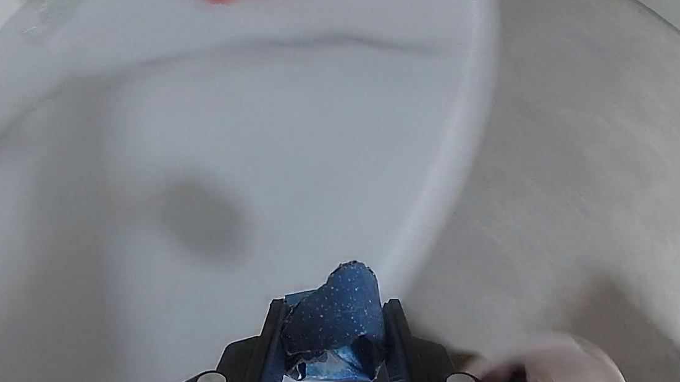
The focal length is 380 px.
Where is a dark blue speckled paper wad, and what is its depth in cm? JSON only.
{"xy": [331, 335], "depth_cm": 9.8}
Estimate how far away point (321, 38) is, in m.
0.264
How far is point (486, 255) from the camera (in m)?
0.907
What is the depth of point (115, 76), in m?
0.305
